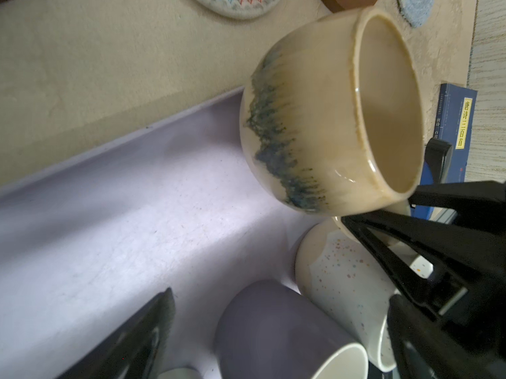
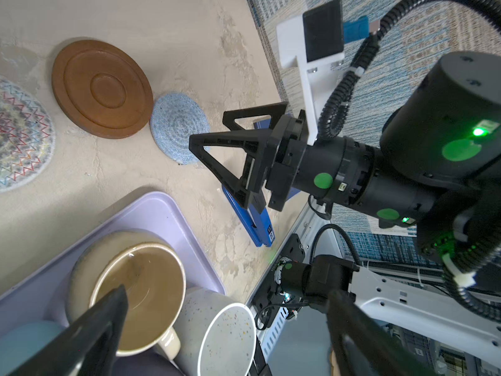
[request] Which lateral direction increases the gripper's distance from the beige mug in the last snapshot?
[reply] Right
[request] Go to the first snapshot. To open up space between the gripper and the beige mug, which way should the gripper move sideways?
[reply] Left
